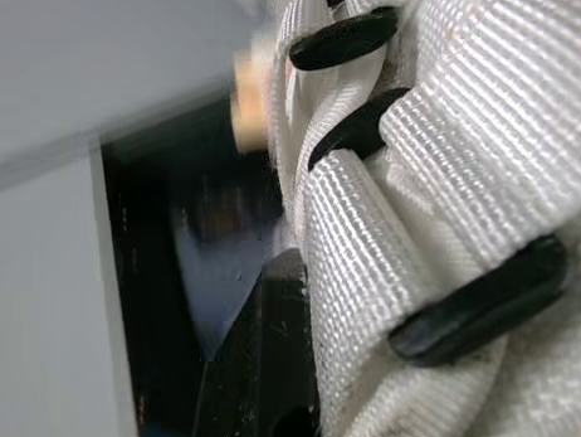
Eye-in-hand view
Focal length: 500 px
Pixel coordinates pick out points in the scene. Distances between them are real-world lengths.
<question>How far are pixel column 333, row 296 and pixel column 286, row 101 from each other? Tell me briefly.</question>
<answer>roughly 40 mm</answer>
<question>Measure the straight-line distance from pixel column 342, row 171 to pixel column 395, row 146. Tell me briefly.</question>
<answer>Straight line: 7 mm.</answer>
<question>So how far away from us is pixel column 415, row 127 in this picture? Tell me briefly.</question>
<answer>63 mm from the camera.</answer>
